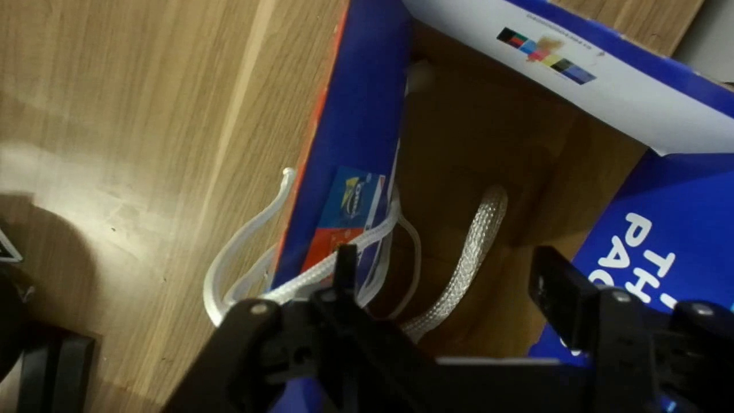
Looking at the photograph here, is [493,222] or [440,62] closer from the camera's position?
[440,62]

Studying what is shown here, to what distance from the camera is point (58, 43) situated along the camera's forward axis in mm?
365

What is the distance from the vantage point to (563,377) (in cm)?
9.1

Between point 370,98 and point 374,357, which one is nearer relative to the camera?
point 374,357

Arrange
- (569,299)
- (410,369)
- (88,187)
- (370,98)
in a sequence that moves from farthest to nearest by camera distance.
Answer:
1. (88,187)
2. (370,98)
3. (569,299)
4. (410,369)

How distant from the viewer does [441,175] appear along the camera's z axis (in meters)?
0.372

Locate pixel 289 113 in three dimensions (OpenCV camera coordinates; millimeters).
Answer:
(-68, -83, 365)

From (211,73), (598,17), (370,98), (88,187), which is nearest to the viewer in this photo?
(370,98)

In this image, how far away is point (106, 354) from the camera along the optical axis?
443mm

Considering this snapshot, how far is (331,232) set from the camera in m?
0.174

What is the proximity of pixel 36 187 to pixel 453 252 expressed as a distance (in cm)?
39.9

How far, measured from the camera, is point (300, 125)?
0.367 meters

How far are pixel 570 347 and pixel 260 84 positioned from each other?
31.4 cm

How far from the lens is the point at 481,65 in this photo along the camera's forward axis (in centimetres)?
34.2

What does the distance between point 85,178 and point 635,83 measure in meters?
0.437

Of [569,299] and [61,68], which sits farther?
[61,68]

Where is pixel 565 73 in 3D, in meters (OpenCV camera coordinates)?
(0.076, -0.052, 0.163)

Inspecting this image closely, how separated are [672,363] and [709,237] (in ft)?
0.252

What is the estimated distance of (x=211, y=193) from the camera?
38.9 centimetres

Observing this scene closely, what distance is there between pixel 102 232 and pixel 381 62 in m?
0.366

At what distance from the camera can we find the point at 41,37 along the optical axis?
0.364m

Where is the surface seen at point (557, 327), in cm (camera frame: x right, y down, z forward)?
(6.4, 4.0, 14.3)

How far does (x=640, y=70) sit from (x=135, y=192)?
1.324ft
